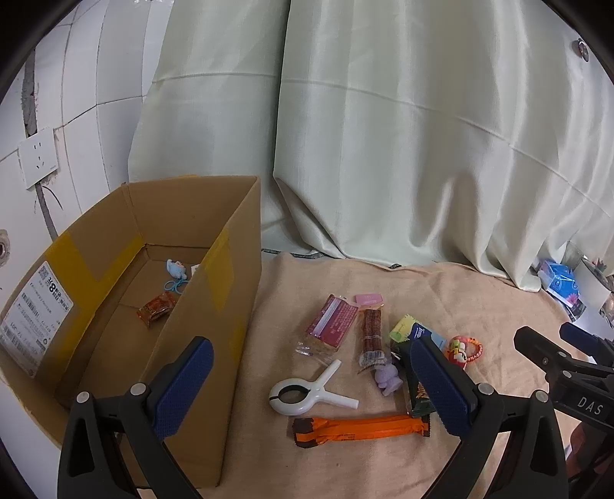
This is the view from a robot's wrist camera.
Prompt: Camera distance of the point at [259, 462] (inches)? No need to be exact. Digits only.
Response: 7

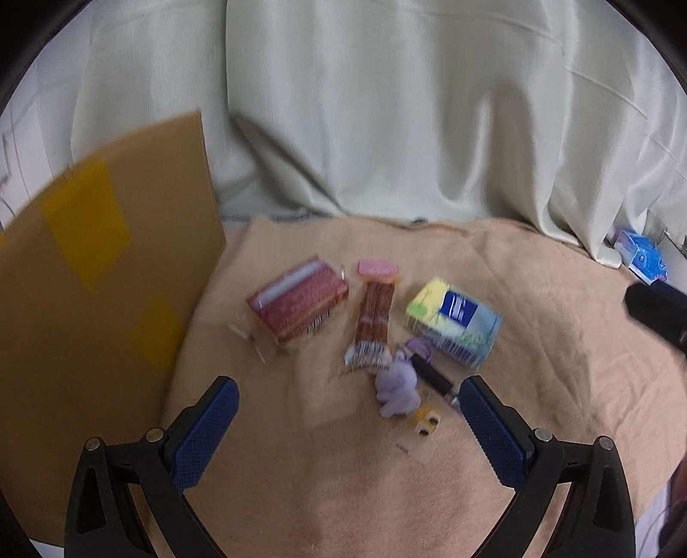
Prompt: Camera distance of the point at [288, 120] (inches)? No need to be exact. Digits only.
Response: 9

